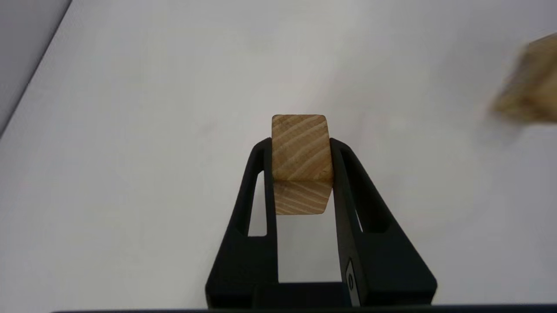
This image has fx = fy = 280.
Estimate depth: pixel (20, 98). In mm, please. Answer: 241
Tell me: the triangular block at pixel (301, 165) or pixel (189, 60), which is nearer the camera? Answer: triangular block at pixel (301, 165)
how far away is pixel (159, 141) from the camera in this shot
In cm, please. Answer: 24.1
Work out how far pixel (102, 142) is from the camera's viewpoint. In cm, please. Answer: 24.2
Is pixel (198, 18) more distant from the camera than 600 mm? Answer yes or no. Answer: No
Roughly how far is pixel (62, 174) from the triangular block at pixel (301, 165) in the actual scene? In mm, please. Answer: 237
